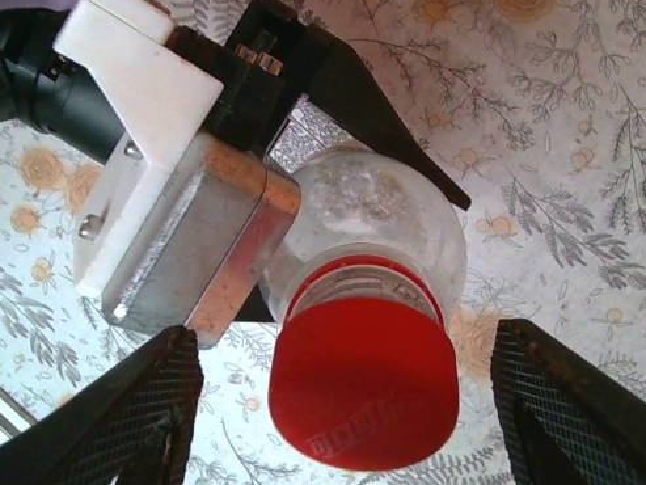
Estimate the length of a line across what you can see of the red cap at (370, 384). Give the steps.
Real size: about 2.9 cm
Edges: (270, 384), (457, 384)
Size in pixels = 457 - 270 = 187 px
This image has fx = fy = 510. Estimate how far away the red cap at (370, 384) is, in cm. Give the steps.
Depth = focal length * real size / size in pixels = 510 * 2.9 / 187 = 7.9 cm
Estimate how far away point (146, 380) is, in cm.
7.1
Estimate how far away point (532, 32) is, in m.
0.30
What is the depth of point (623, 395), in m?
0.06
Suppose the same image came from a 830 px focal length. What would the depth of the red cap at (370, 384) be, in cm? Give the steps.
Depth = focal length * real size / size in pixels = 830 * 2.9 / 187 = 12.9 cm
